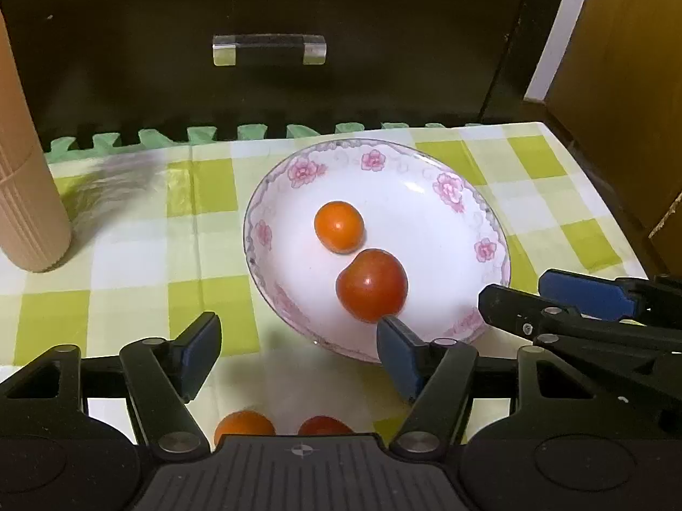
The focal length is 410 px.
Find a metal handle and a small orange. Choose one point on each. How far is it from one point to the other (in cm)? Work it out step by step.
Metal handle: pixel (231, 50), depth: about 29.1 cm
Small orange: pixel (340, 231), depth: about 26.9 cm
Gap in the image plane: about 16.2 cm
Depth gap = 29.1 - 26.9 = 2.2 cm
Total distance = sqrt(gap in the image plane^2 + depth gap^2) = sqrt(16.2^2 + 2.2^2) = 16.3 cm
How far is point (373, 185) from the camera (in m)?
0.32
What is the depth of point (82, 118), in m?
0.33
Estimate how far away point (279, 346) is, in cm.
24.4
